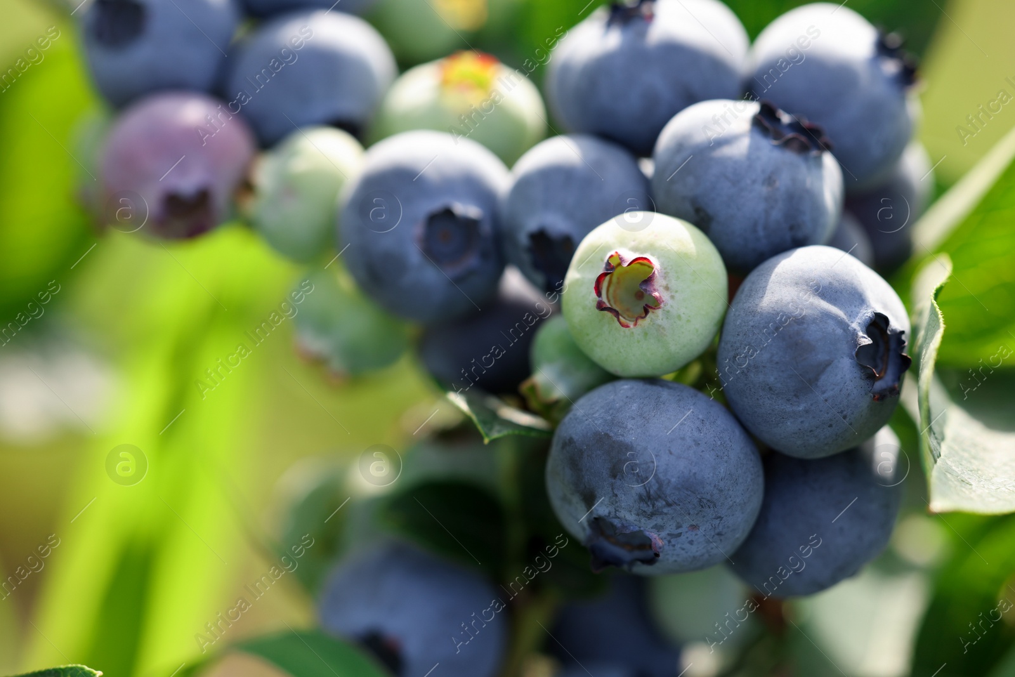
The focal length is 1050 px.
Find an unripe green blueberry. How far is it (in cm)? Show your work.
Location: (466, 103)
Endpoints: (387, 96), (545, 111)
Size in pixels = sqrt((545 - 387)^2 + (111 - 96)^2) = 159 px
Real size ≈ 1.4 cm
Depth = focal length * real size / size in pixels = 1050 * 1.4 / 159 = 9.2 cm
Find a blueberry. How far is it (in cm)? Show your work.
Location: (654, 477)
Endpoints: (552, 445), (757, 512)
Size in pixels = sqrt((757 - 552)^2 + (512 - 445)^2) = 216 px
Real size ≈ 1.4 cm
Depth = focal length * real size / size in pixels = 1050 * 1.4 / 216 = 6.8 cm
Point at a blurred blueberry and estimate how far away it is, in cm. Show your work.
Location: (424, 226)
Endpoints: (424, 322), (426, 131)
Size in pixels = sqrt((426 - 424)^2 + (322 - 131)^2) = 191 px
Real size ≈ 1.5 cm
Depth = focal length * real size / size in pixels = 1050 * 1.5 / 191 = 8.2 cm
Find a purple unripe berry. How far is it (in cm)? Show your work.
Location: (175, 164)
Endpoints: (108, 219), (236, 116)
Size in pixels = sqrt((236 - 108)^2 + (219 - 116)^2) = 164 px
Real size ≈ 1.4 cm
Depth = focal length * real size / size in pixels = 1050 * 1.4 / 164 = 9.0 cm
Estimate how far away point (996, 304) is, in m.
0.082
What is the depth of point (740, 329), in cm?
6.9
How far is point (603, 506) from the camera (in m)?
0.070
